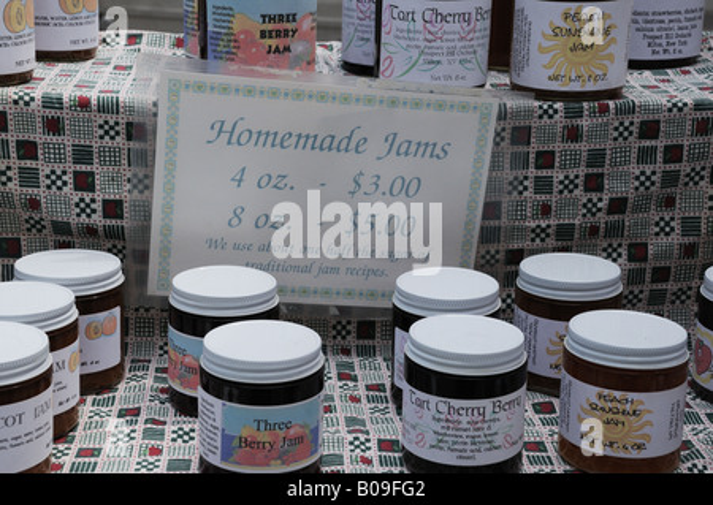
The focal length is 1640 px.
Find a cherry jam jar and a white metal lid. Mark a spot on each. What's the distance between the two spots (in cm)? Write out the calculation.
Cherry jam jar: at (465, 396), depth: about 82.5 cm
White metal lid: at (262, 352), depth: about 82.8 cm
Offset in the image plane: about 10.5 cm
Depth offset = 82.8 - 82.5 = 0.3 cm
Distance = sqrt(offset in the image plane^2 + depth offset^2) = sqrt(10.5^2 + 0.3^2) = 10.5 cm
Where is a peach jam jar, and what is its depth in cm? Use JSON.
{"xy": [623, 393], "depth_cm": 83.9}
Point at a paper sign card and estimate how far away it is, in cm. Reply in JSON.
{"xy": [316, 182], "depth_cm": 97.3}
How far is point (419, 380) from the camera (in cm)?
83.6
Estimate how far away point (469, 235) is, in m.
0.99
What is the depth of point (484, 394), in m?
0.83
